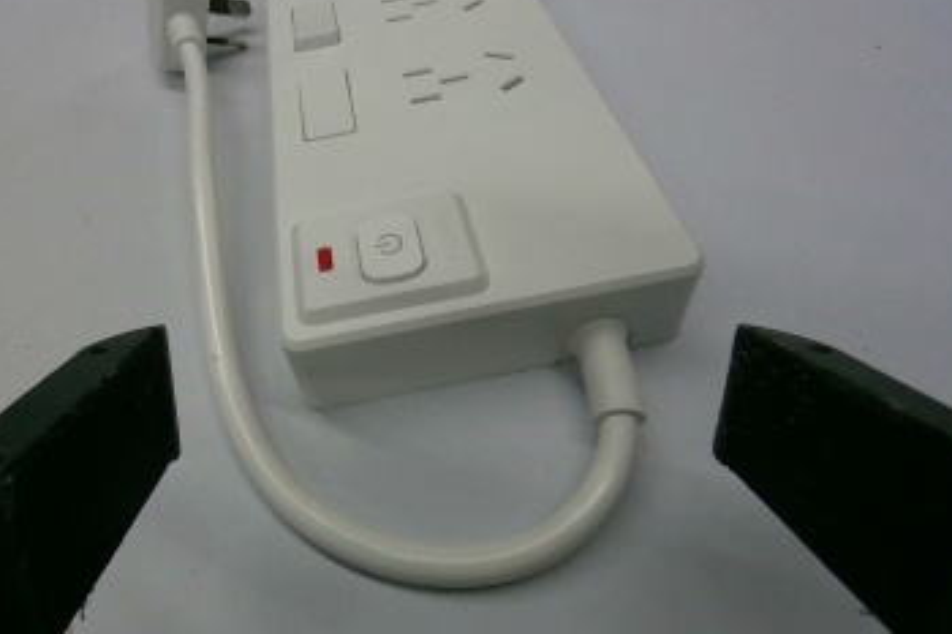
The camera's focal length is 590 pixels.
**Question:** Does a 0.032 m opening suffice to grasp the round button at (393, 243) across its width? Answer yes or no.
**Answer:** Yes

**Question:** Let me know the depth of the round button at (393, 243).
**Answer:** 0.123 m or so.

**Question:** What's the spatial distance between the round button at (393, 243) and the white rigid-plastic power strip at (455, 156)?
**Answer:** They're about 0.033 m apart.

